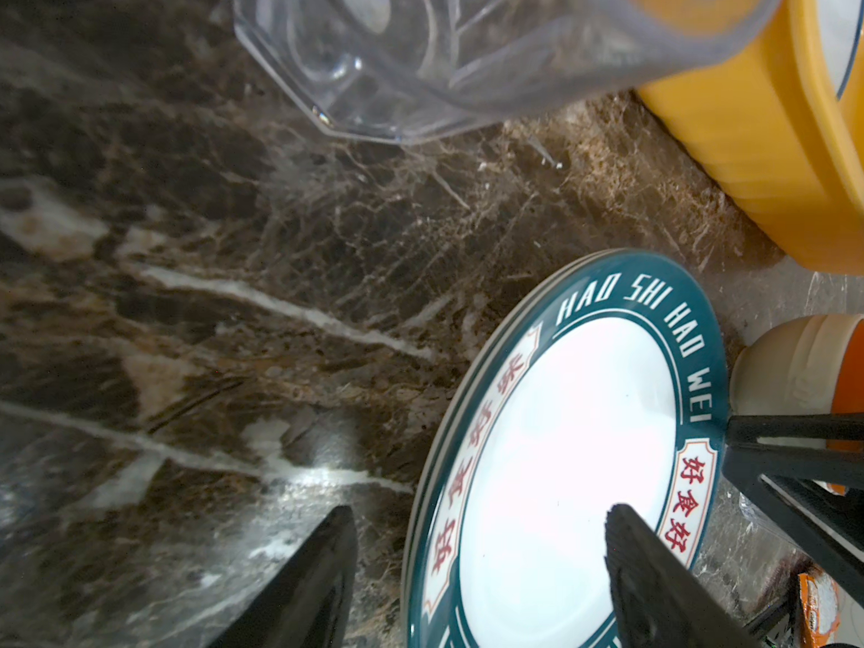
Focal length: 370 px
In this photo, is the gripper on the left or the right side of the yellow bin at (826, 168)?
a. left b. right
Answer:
a
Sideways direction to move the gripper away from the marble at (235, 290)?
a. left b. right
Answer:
b
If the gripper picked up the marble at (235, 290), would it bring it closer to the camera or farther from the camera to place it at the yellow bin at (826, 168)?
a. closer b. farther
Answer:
b
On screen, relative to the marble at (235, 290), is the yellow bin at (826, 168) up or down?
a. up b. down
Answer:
a
